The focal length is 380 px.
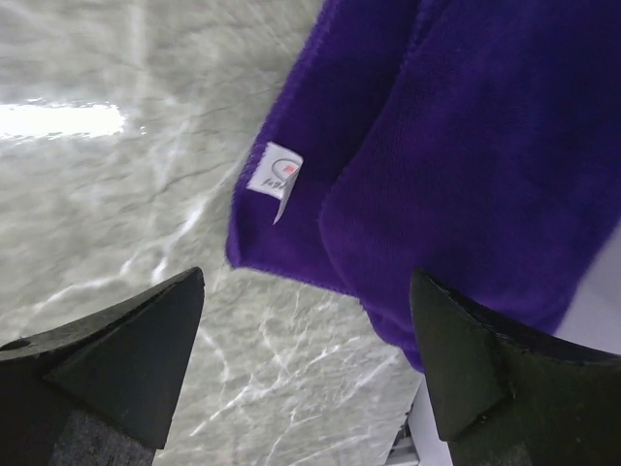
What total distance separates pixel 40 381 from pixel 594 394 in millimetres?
85

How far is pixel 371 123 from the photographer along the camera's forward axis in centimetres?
16.2

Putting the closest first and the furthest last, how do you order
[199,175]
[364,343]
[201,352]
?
[199,175] → [201,352] → [364,343]

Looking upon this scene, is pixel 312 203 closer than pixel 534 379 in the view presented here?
No

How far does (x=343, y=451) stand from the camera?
385mm

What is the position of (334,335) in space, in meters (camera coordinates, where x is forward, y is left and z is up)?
(0.258, -0.011, -0.071)

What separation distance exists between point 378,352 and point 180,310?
0.191 m

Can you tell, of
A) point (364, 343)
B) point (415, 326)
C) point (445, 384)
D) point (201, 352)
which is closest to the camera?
point (445, 384)

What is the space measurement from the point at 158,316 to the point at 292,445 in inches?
11.92

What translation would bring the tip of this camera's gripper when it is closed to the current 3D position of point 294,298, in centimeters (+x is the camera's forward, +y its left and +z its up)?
(7.9, 0.9, -2.2)

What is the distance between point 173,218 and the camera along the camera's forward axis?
0.179m

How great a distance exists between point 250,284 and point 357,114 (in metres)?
0.111

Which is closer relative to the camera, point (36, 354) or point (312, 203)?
point (36, 354)

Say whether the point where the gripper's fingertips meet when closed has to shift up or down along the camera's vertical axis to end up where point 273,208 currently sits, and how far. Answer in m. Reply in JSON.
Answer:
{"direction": "up", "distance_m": 0.029}

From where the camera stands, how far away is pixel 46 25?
12.4 centimetres

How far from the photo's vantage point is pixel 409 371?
0.307 metres

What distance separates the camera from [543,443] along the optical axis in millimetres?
64

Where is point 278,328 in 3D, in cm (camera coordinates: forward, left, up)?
(24.3, 2.5, -6.2)

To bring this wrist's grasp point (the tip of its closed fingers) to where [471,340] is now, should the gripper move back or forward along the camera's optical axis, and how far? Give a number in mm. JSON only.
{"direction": "back", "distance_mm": 60}

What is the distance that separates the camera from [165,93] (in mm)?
144

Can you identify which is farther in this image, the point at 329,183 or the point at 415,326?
the point at 329,183

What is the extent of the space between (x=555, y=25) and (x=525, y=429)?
0.478 ft

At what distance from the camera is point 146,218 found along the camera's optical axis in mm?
176

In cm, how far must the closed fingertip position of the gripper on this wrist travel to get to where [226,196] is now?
5.8

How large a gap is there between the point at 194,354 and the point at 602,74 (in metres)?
0.260

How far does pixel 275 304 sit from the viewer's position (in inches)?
8.98

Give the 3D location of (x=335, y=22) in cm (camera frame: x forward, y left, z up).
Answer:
(13.7, -0.6, 7.5)
